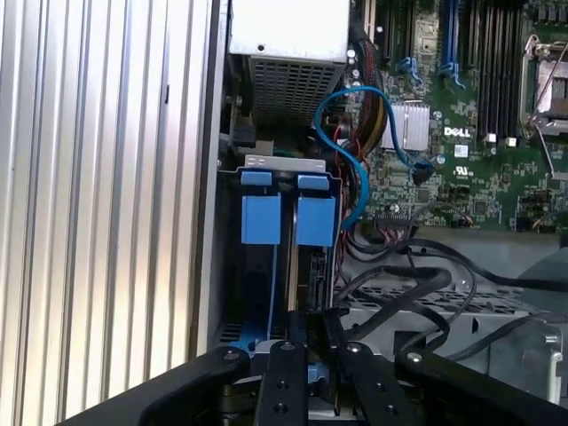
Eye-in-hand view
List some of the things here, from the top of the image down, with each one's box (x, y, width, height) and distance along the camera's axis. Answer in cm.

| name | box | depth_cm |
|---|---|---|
| corrugated metal panel | [0, 0, 211, 426] | 32.4 |
| black memory slot | [463, 0, 18, 68] | 33.0 |
| black memory slot | [377, 0, 20, 63] | 32.5 |
| black memory slot | [402, 0, 14, 58] | 32.4 |
| green circuit board | [366, 1, 202, 230] | 34.0 |
| silver heat sink | [381, 102, 49, 50] | 32.6 |
| blue plastic latch | [241, 171, 31, 15] | 18.5 |
| blue plastic latch | [297, 175, 32, 16] | 18.8 |
| blue plastic latch | [241, 193, 40, 52] | 18.9 |
| blue plastic latch | [296, 197, 39, 50] | 19.1 |
| black cable | [353, 290, 97, 61] | 22.9 |
| black cable | [446, 312, 122, 50] | 22.2 |

